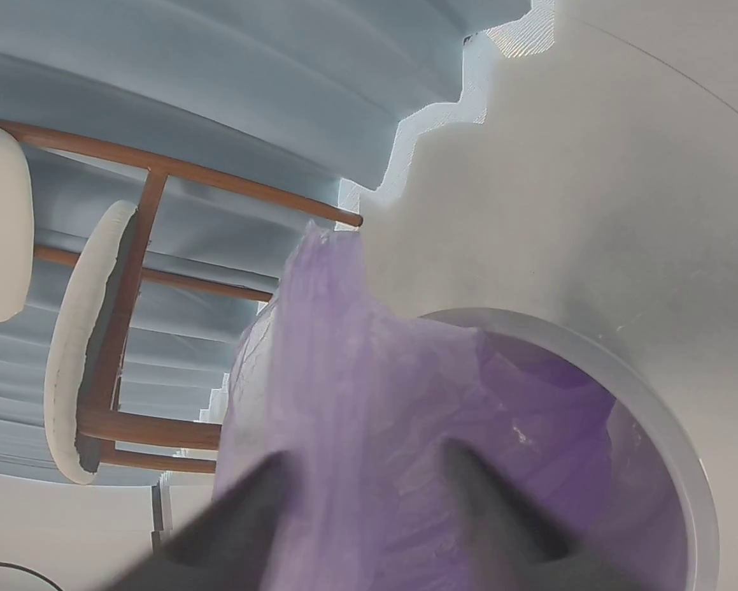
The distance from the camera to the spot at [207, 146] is 0.47 metres.
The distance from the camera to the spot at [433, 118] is 0.53 metres.
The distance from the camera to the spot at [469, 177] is 0.45 metres.
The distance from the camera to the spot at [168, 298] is 0.76 metres.
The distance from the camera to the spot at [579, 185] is 0.33 metres.
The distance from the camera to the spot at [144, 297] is 0.72 metres.
